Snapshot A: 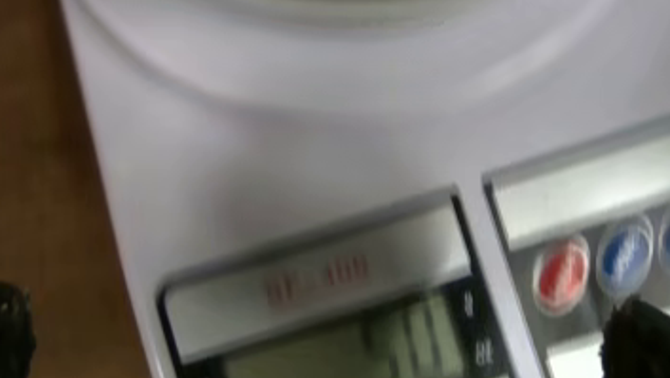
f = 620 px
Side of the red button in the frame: right.
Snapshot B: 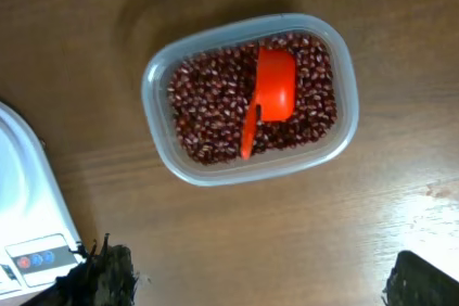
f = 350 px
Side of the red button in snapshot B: left.
